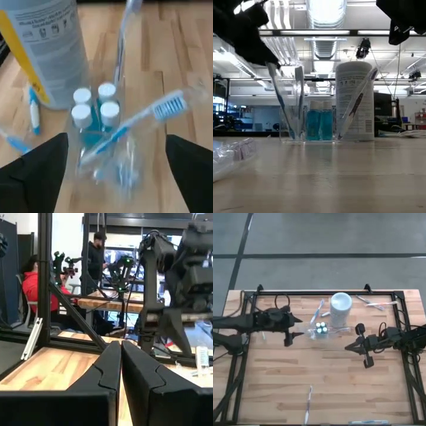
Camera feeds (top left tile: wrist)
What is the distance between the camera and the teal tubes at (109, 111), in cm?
21.6 cm
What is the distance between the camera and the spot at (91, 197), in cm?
24.9 cm
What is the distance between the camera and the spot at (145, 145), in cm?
29.0 cm
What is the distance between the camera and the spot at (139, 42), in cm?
44.3 cm
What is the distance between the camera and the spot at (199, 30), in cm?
45.3 cm
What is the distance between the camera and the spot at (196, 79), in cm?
36.2 cm
